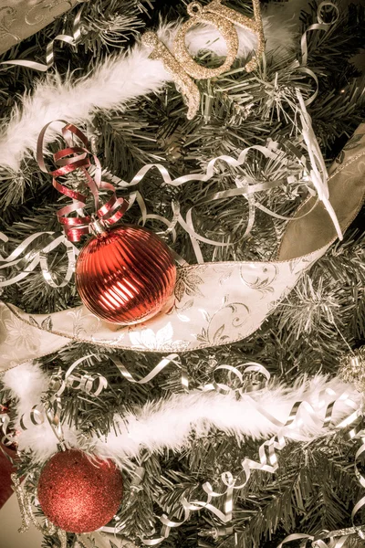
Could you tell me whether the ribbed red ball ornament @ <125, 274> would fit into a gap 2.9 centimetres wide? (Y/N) N
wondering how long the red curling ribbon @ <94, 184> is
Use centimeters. 8.1 centimetres
